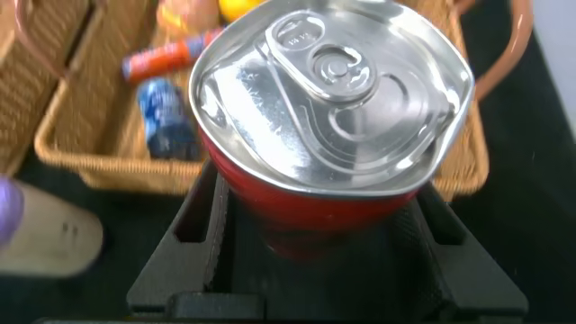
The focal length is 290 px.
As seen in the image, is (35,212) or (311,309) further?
(311,309)

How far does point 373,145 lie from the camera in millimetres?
80

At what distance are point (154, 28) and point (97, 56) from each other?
104 mm

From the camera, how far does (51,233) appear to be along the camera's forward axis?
0.746 ft

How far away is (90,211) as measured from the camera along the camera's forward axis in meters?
0.301

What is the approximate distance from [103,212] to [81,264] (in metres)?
0.053

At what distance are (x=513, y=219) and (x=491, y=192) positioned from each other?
0.032 m

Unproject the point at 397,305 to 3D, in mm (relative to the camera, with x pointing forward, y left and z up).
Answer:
(261, -100, -126)

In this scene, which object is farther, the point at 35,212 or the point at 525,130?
the point at 525,130

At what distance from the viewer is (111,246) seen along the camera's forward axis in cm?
28.7

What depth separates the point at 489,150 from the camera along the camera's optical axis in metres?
0.320

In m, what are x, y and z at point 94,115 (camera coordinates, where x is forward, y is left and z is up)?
(0.328, 0.216, 0.056)

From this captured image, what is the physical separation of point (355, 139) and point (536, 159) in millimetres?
346

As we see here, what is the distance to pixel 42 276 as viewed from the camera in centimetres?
27.8

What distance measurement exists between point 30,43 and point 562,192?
53.8cm

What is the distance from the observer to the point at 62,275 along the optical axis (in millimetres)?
273

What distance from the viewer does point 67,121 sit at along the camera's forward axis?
293 millimetres

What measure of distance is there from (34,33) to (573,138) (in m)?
0.641

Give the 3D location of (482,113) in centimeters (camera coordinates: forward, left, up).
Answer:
(34.0, -23.1, 6.0)

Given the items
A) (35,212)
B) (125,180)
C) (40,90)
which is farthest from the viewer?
(40,90)

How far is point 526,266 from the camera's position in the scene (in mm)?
271

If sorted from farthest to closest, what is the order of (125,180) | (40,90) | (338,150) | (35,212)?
(40,90) > (125,180) > (35,212) > (338,150)
